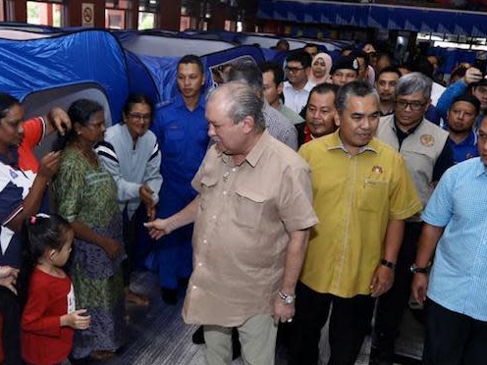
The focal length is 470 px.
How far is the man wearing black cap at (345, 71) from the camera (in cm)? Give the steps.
Edges: (331, 80), (358, 68)
Physical size ≈ 26.9 cm
Apparent size = √((358 − 331)² + (80 − 68)²) = 30 px
Depth = focal length × physical size ÷ apparent size = 470 × 26.9 ÷ 30 = 421.4 cm
